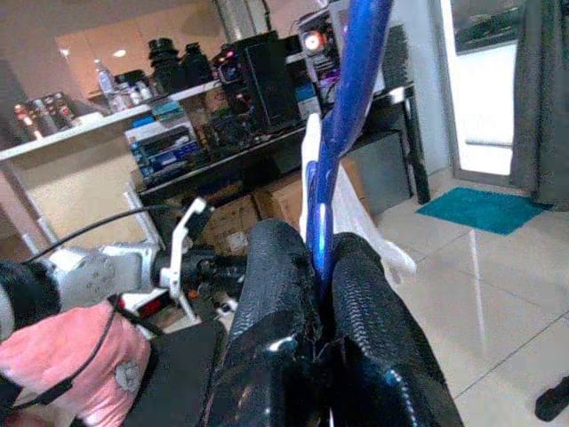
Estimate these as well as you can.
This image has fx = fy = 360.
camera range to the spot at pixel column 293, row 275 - 0.070 m.
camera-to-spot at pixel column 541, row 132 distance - 1.333 m.
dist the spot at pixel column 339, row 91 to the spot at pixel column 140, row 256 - 0.419 m.
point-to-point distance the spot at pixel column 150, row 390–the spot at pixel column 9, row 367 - 0.296 m.
